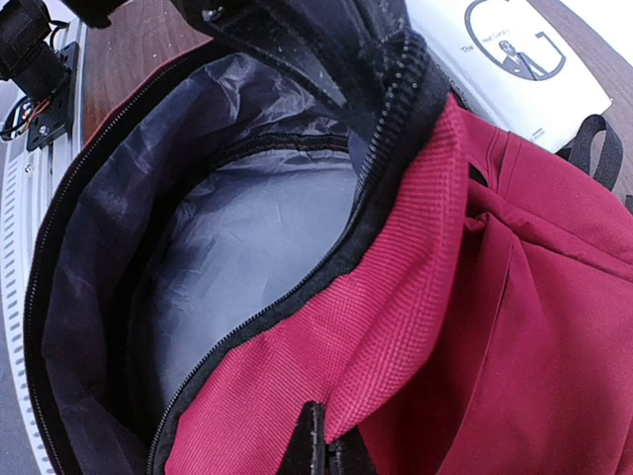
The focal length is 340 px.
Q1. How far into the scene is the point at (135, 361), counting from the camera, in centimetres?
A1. 18.9 cm.

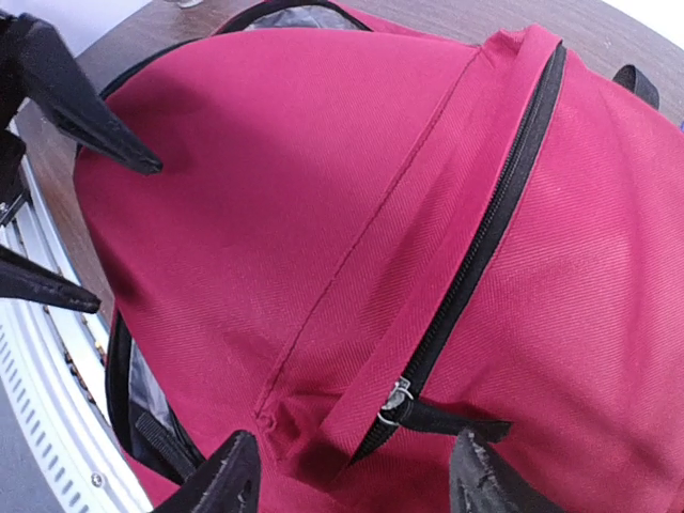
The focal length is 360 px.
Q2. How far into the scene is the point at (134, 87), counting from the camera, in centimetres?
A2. 16.6 cm.

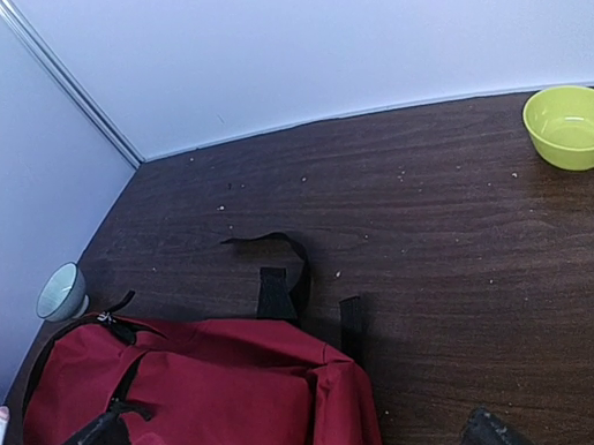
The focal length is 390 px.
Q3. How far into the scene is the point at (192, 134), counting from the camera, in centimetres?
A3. 79.1 cm.

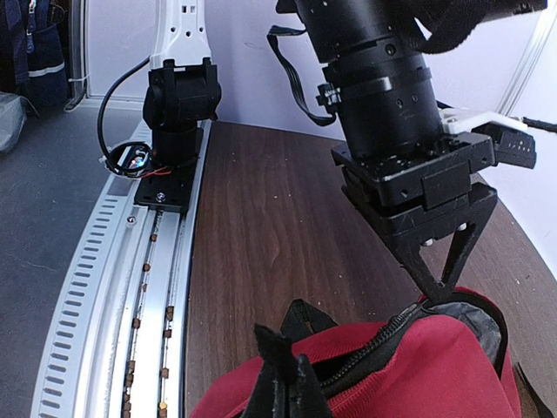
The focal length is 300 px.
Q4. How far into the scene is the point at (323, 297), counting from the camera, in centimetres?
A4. 30.3 cm.

